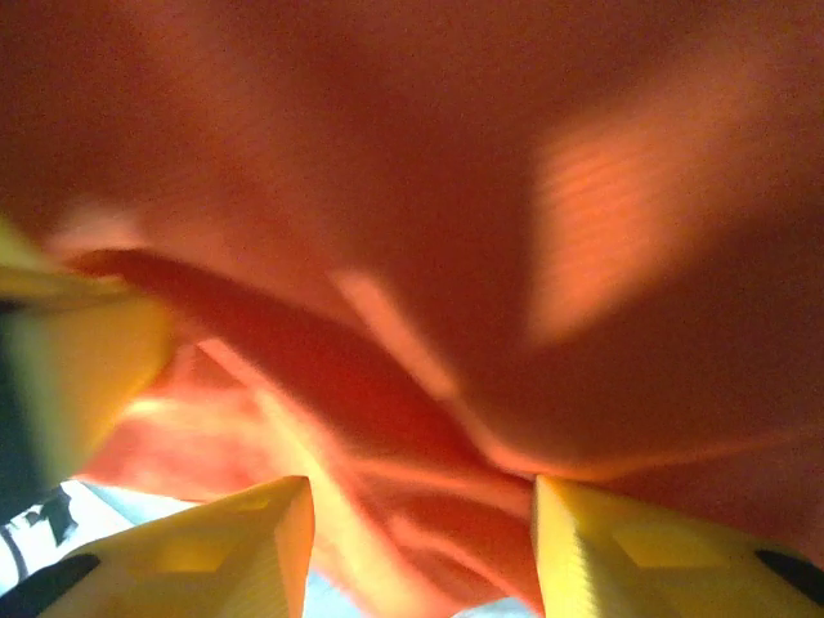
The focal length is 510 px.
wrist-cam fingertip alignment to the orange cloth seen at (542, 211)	right 18 mm, up 53 mm
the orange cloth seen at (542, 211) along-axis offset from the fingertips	6 mm
